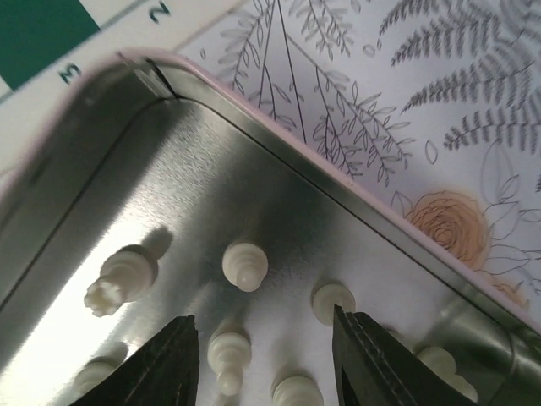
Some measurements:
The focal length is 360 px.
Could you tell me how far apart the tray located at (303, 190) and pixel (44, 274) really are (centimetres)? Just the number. 9.8
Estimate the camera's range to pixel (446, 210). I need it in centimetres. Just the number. 14.6
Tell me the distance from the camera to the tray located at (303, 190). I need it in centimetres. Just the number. 13.5
